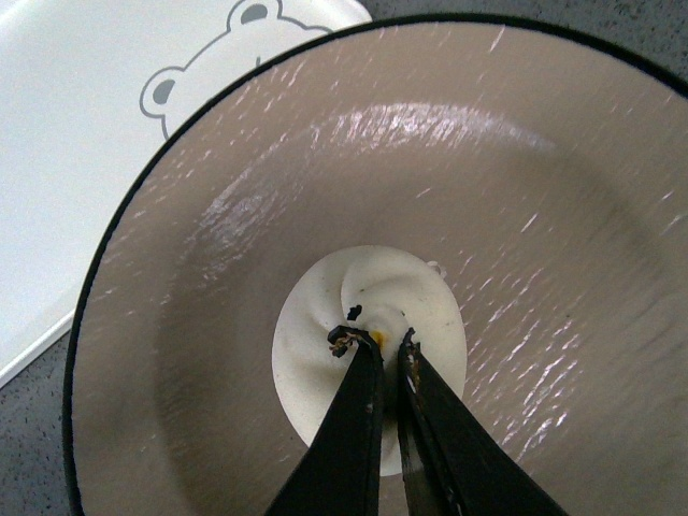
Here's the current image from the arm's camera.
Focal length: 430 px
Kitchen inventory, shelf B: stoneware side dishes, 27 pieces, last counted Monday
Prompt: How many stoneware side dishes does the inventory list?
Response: The inventory lists 27 pieces.

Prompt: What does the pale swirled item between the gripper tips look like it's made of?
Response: Dough, or an imitation of it

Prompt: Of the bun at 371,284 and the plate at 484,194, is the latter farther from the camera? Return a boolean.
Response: true

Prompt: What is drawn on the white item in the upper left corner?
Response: A grey outline of a bear

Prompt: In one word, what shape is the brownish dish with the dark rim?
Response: Round

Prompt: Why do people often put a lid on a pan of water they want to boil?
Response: A lid traps heat and steam, so the water comes to a boil faster.

